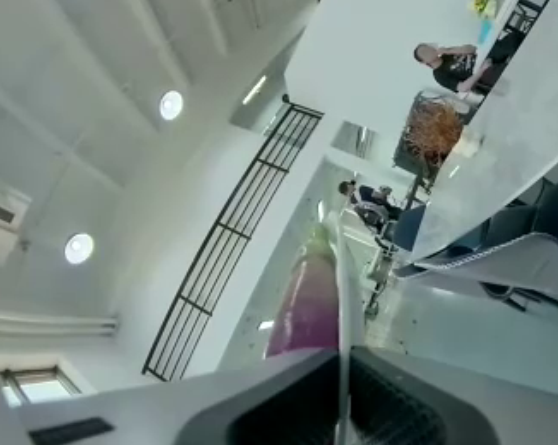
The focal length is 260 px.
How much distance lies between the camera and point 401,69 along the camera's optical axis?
338.6 cm

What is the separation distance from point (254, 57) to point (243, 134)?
8.221 feet

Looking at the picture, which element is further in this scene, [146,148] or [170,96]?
[146,148]

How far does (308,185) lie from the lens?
198.62 inches

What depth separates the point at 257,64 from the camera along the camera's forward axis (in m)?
6.316

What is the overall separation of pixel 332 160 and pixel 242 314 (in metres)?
3.399

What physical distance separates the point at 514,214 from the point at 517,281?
66.5 centimetres

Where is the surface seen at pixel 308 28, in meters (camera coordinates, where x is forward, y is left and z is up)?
(3.702, -0.335, 3.198)

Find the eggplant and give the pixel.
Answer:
(307,303)

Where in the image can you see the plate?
(344, 327)

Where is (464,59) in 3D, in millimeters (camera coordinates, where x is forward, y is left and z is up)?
(1672, -1549, 1495)

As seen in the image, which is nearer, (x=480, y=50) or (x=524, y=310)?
(x=524, y=310)

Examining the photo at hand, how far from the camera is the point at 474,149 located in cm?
72.6

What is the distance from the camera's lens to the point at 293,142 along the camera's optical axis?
5.520m

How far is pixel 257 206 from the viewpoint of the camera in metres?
5.190

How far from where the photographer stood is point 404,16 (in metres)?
2.629

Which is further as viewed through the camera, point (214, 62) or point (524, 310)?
point (214, 62)

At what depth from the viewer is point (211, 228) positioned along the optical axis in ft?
16.846

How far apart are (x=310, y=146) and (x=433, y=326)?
162.66 inches
